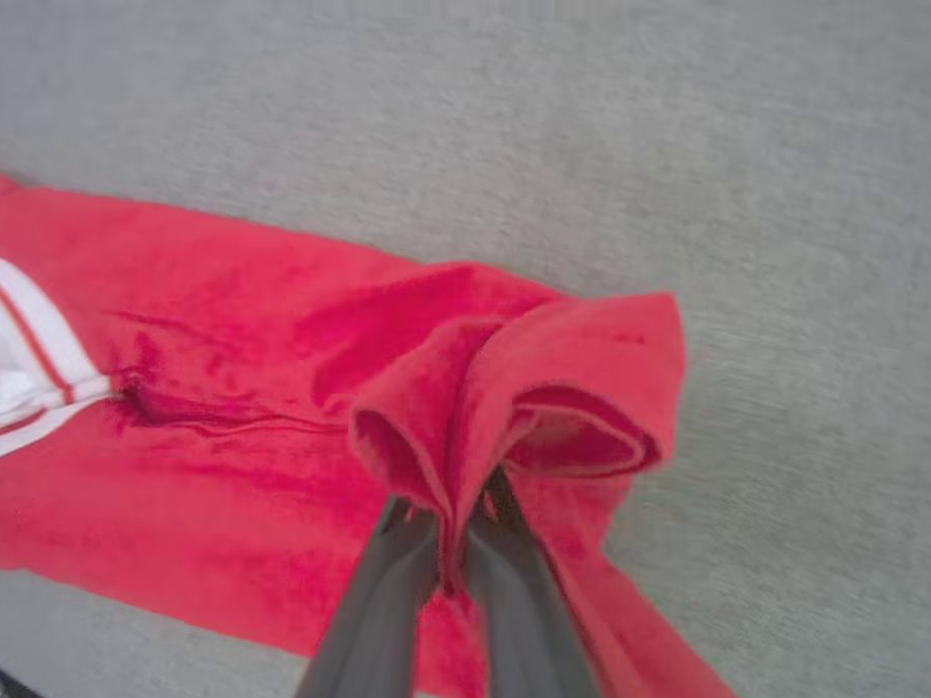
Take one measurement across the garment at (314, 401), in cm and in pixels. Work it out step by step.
Real size: about 14.0 cm
Opposite edges: (266, 644), (346, 243)
Size in the image = sqrt((346 - 266)^2 + (644 - 243)^2) = 409 px
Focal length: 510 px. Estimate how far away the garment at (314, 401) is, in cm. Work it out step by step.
Depth = focal length * real size / size in the image = 510 * 14.0 / 409 = 17.5 cm
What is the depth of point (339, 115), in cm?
18.9
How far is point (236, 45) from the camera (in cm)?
20.3
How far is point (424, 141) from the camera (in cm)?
18.2
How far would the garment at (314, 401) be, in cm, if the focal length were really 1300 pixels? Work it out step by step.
Depth = focal length * real size / size in the image = 1300 * 14.0 / 409 = 44.5 cm
